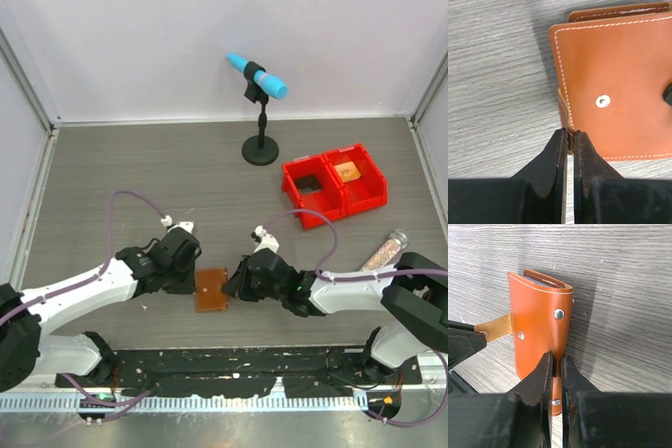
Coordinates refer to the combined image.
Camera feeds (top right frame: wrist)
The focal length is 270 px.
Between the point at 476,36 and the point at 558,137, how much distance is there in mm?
78

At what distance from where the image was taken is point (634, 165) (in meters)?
0.221

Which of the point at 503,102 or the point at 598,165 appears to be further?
the point at 503,102

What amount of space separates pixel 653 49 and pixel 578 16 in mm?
48

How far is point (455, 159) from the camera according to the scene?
18.8 centimetres

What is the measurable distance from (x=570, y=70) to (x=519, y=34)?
37 millimetres

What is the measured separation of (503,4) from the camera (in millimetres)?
152

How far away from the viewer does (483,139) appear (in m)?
0.185

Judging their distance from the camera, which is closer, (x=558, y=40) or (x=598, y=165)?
(x=598, y=165)

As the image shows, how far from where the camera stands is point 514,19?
6.14 inches

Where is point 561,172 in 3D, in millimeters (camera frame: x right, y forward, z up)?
(0, 88, -20)

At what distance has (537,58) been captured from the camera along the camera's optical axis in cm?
16.8

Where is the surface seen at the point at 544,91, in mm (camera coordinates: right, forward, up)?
(-10, 178, 13)

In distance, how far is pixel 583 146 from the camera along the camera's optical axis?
11.5cm

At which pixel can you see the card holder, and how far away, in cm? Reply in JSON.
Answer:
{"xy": [627, 71], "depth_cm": 15.8}

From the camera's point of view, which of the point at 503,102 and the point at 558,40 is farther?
the point at 503,102

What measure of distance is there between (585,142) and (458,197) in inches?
3.58

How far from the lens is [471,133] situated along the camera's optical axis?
7.15 inches
